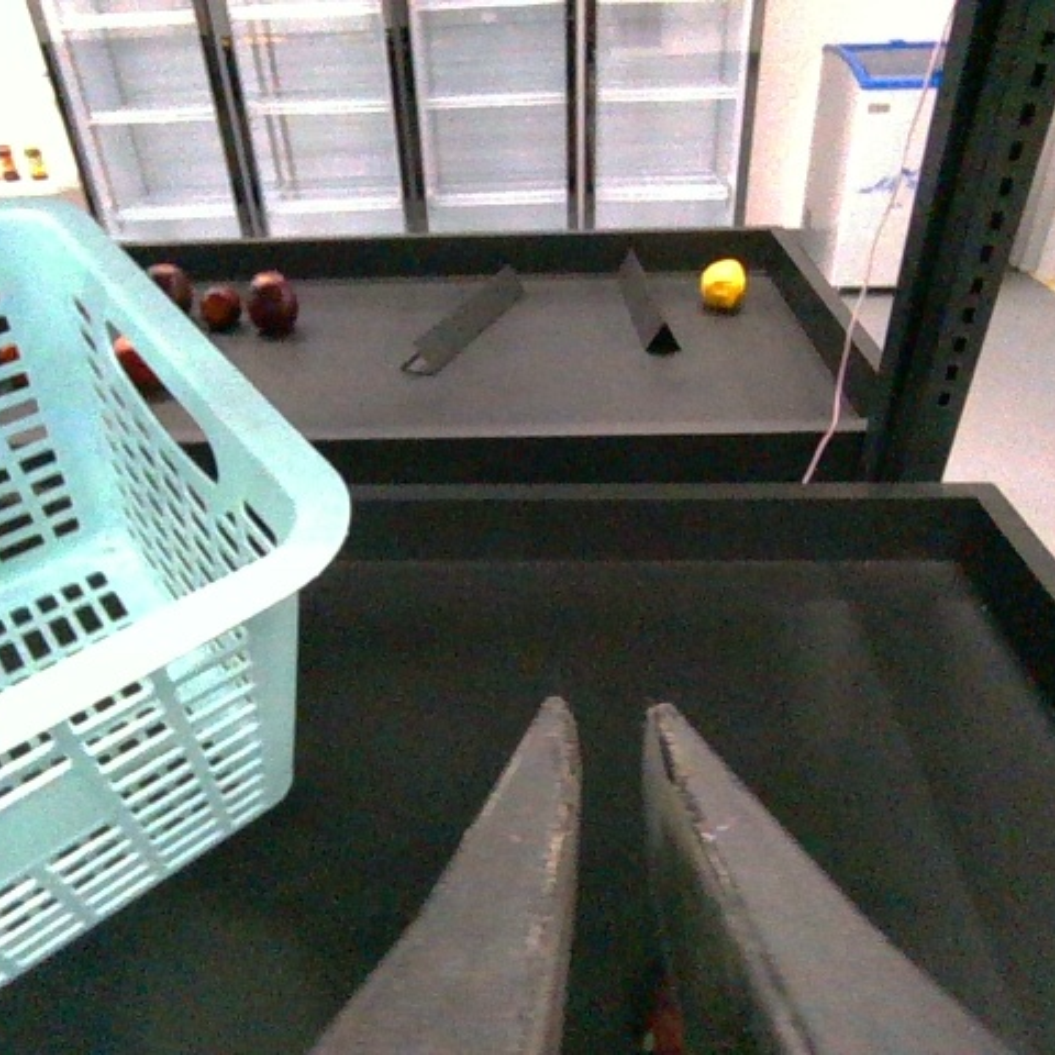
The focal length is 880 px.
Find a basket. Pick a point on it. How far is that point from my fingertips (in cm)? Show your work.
Where the fingertips would meet: pixel (603, 734), depth: about 10.0 cm
Basket: pixel (42, 570), depth: about 47.6 cm
Ahead = object depth - fingertip depth = 47.6 - 10.0 = 37.6 cm
Right of the fingertips: about -27.7 cm
Down from the fingertips: about -0.5 cm
Distance = sqrt(ahead^2 + right^2 + down^2) = sqrt(37.6^2 + (-27.7)^2 + (-0.5)^2) = 46.7 cm
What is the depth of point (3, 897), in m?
0.28
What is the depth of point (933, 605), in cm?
75.1
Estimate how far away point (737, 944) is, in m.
0.07
